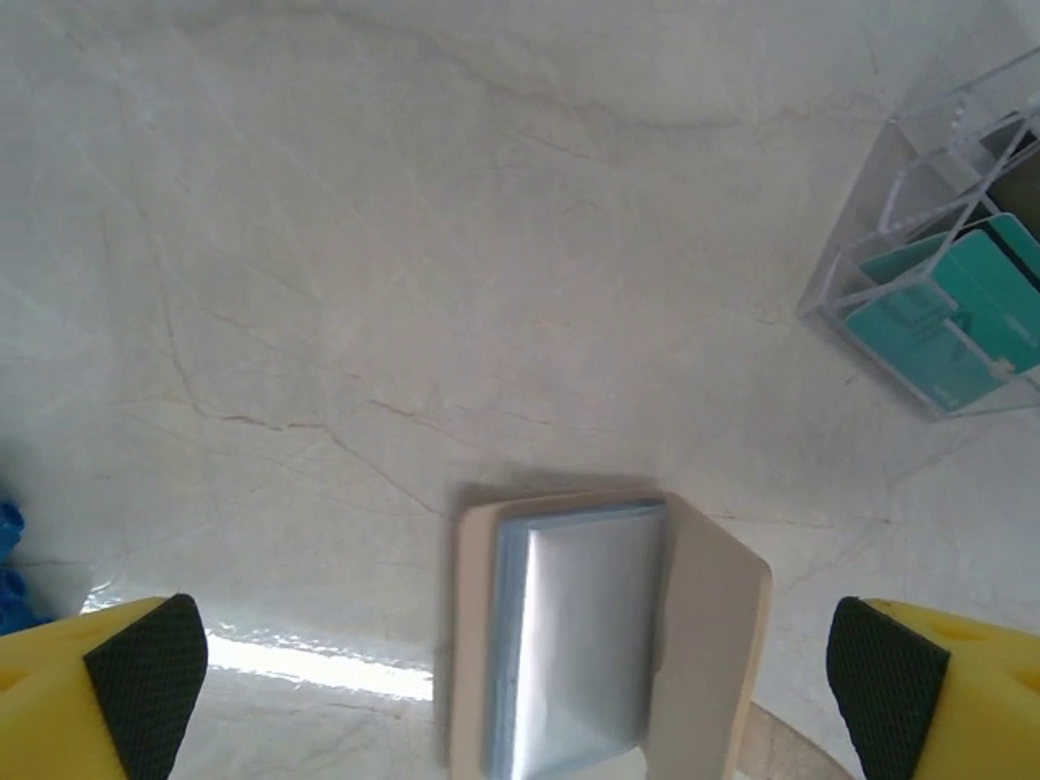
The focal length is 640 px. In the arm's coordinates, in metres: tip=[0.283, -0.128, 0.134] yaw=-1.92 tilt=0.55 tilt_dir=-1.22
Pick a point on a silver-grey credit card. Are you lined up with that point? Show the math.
Silver-grey credit card: pixel (585, 636)
Where the gripper would land: (352, 469)
Gap right in the image: about 0.078 m
Gap up in the image: about -0.066 m
Image right, in the arm's axes = (cos(yaw), sin(yaw)) = (cos(-1.92), sin(-1.92)) = (-0.342, -0.940)
Image up, in the arm's axes = (-sin(yaw), cos(yaw)) = (0.940, -0.342)
Move = gap right * image right + gap up * image up = 0.078 * (-0.342, -0.940) + (-0.066) * (0.940, -0.342) = (-0.089, -0.051) m
New position = tip + move = (0.283, -0.128) + (-0.089, -0.051) = (0.194, -0.179) m
Length of the move = sqrt((-0.089)^2 + (-0.051)^2) = 0.103 m
Lined up (within 0.02 m)? 0.103 >= 0.02, so no
